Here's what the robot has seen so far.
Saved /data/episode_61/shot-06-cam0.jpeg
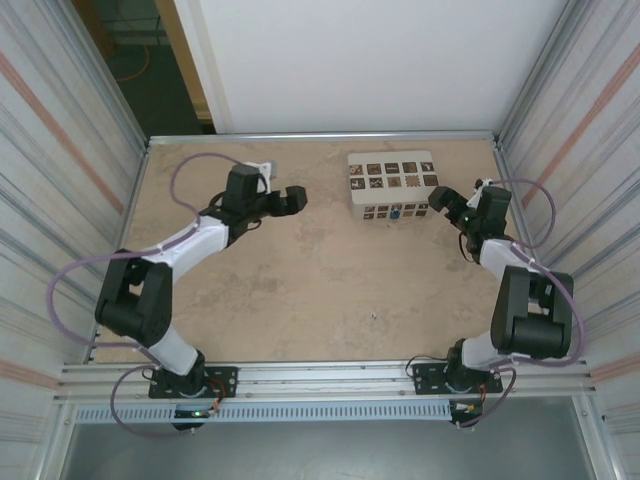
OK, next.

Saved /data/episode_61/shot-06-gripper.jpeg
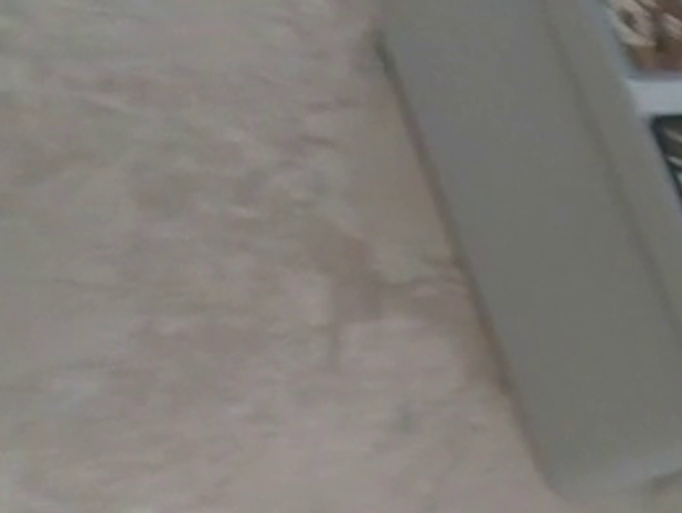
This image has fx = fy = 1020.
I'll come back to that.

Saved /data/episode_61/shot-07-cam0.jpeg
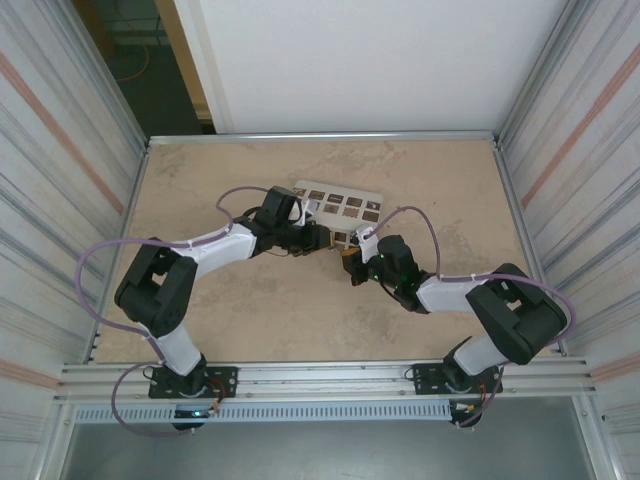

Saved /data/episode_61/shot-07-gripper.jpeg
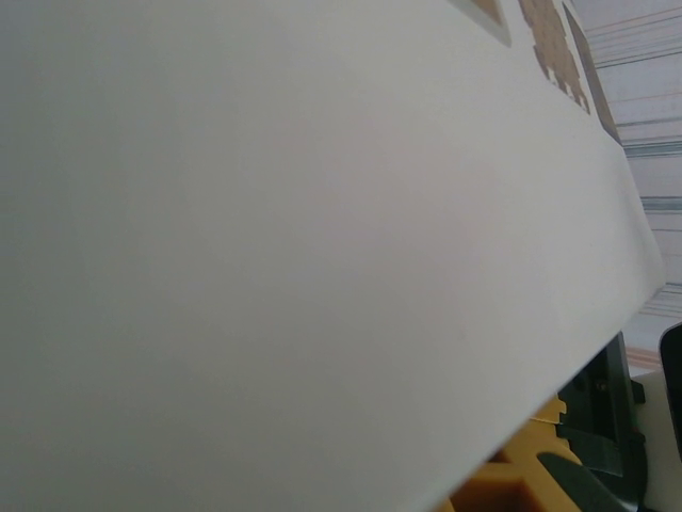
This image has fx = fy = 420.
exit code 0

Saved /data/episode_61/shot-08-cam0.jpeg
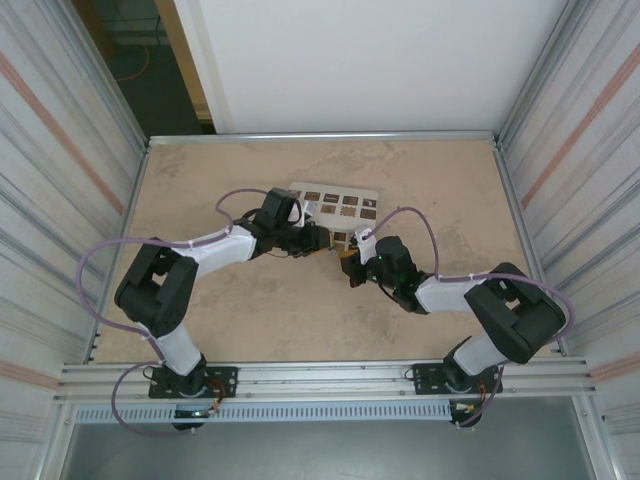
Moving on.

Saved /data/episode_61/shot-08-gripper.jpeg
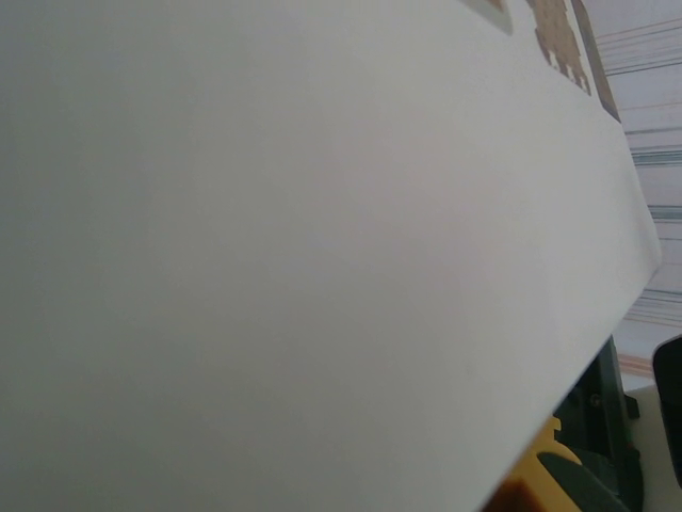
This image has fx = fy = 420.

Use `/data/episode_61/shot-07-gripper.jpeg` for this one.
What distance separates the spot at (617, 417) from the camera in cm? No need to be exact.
13 cm, roughly.
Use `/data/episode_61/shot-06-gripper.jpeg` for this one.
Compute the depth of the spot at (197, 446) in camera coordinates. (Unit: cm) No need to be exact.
The spot at (197, 446) sits about 25 cm away.
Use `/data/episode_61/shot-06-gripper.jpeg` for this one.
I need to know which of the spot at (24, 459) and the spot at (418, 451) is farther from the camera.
It would be the spot at (418, 451).
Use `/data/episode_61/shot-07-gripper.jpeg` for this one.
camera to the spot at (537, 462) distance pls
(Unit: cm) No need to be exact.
It's 6 cm away.
